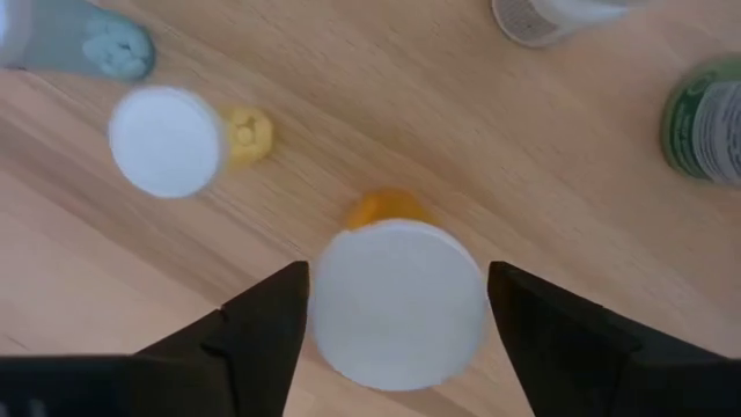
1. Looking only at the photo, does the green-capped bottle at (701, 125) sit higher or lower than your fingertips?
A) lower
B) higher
B
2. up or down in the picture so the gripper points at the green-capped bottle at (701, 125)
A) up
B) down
A
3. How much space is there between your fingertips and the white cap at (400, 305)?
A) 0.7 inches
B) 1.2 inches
A
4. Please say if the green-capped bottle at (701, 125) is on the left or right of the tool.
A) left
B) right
B
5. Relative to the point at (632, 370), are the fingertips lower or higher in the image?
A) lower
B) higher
B
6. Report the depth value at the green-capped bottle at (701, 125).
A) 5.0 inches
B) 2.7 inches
A
